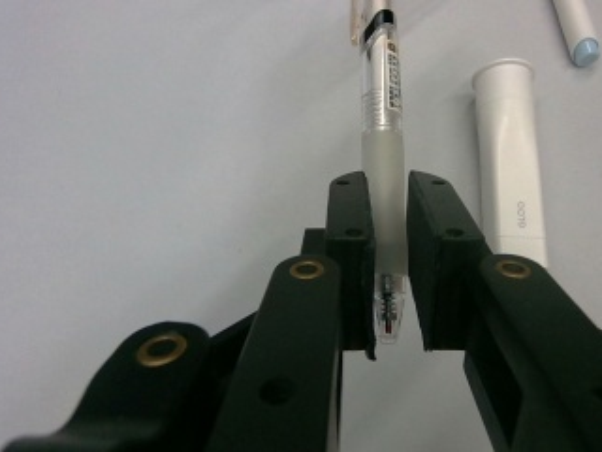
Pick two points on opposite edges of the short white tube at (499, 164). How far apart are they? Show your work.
Physical size: about 2.2 cm
Edges: (479, 166), (537, 162)
Apparent size = sqrt((537 - 479)^2 + (166 - 162)^2) = 58 px
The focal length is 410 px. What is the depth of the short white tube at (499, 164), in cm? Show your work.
Depth = focal length * physical size / apparent size = 410 * 2.2 / 58 = 15.6 cm
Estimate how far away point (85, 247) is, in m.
0.168
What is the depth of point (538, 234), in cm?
15.2
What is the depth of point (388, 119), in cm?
9.7
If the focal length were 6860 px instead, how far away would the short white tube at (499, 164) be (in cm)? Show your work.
Depth = focal length * physical size / apparent size = 6860 * 2.2 / 58 = 260.2 cm
